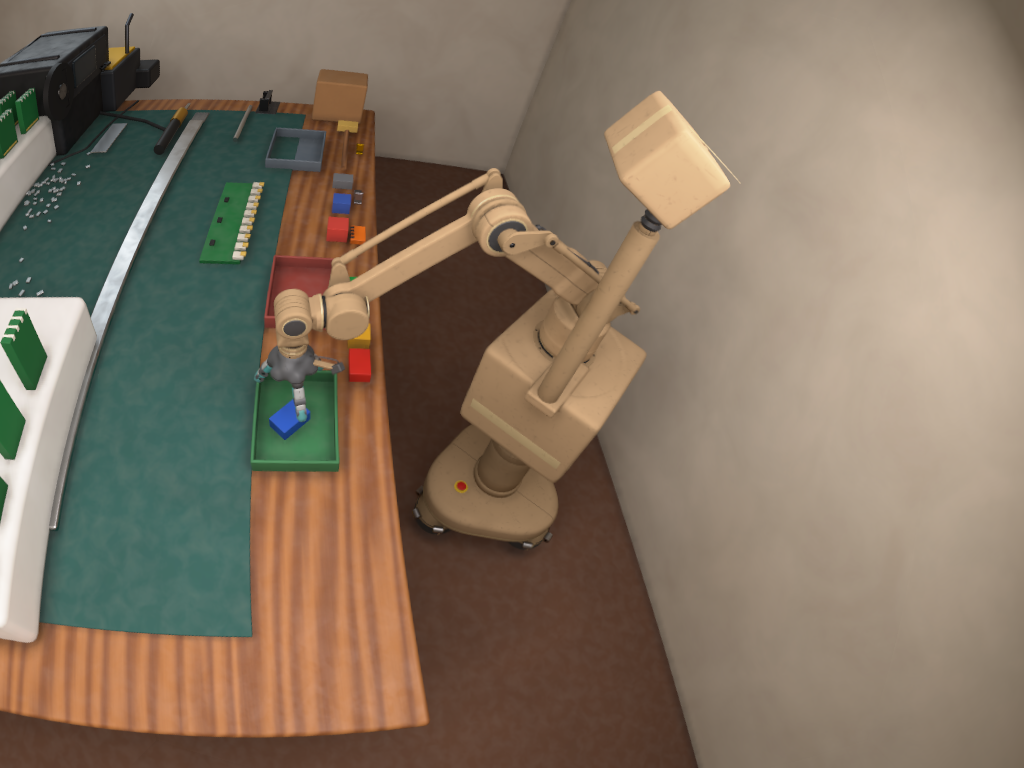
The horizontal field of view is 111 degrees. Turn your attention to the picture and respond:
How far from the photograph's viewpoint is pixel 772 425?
147.8 centimetres

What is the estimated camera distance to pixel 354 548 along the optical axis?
3.416 feet

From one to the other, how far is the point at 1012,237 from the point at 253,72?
3.70 meters

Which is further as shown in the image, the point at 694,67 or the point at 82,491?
the point at 694,67

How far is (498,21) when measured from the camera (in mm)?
2760

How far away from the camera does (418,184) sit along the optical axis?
3307 mm

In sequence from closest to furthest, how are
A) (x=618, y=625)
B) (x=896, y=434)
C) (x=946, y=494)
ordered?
1. (x=946, y=494)
2. (x=896, y=434)
3. (x=618, y=625)

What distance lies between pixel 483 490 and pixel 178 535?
41.54 inches

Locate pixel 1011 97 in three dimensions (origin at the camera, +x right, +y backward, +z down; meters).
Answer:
(1.141, -0.680, -0.654)

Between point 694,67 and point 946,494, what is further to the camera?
point 694,67

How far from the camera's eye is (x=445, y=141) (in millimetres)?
3420

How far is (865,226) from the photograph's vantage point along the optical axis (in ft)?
3.76

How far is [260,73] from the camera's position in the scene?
2.66 metres

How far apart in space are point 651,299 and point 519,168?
1860 millimetres

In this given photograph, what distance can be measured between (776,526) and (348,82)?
2389mm

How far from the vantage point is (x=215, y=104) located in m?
1.94

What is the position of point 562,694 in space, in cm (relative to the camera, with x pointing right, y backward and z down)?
(18.1, -165.4, 111.1)

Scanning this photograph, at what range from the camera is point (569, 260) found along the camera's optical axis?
103.3cm

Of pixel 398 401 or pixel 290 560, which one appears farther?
pixel 398 401

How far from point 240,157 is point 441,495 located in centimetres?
149.5

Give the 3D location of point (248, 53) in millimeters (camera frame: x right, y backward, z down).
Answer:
(-1629, -2523, -2043)

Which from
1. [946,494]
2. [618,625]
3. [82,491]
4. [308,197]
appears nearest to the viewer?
[82,491]

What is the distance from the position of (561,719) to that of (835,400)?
4.541ft
